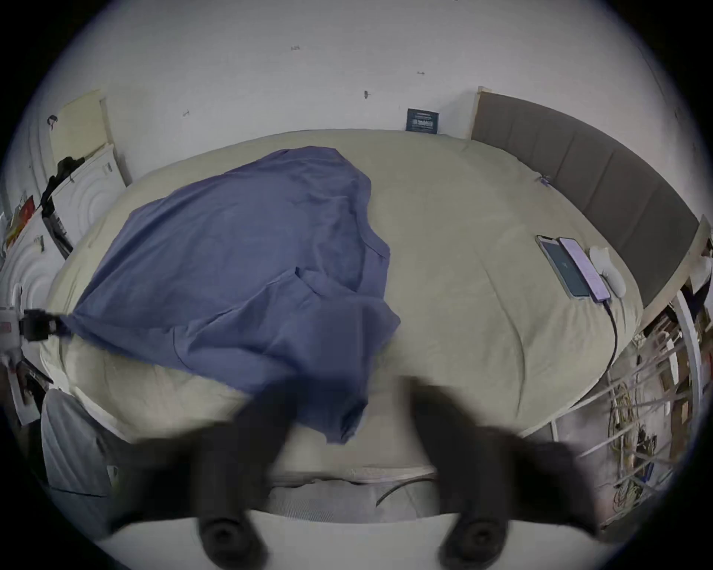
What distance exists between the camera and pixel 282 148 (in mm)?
574

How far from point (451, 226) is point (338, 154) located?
0.31 m

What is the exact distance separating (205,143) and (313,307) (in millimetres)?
1276

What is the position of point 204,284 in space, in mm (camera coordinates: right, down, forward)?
(-203, -1, 233)

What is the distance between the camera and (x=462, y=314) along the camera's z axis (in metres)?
0.21

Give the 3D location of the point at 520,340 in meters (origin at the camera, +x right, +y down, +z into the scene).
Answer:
(0.182, 0.061, 0.183)

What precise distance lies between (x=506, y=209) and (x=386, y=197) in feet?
0.83

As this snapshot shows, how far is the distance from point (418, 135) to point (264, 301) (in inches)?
37.37

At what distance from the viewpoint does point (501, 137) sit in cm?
62.1

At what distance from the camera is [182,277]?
0.772 feet

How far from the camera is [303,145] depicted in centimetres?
59.0

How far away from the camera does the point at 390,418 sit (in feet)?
0.48

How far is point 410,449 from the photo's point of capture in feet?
0.43

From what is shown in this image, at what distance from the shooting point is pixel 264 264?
253mm

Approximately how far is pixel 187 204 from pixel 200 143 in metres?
0.96

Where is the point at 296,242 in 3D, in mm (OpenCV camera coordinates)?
(-76, -55, 259)

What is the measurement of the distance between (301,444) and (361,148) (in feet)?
2.17

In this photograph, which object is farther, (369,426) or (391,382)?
(391,382)

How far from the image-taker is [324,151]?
1.364ft

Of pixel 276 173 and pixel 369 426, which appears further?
pixel 276 173

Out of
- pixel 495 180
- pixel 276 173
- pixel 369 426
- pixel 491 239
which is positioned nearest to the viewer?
pixel 369 426

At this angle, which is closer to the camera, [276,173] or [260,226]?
[260,226]

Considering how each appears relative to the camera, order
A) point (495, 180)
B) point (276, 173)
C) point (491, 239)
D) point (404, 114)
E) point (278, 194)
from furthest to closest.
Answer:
point (404, 114)
point (495, 180)
point (276, 173)
point (278, 194)
point (491, 239)
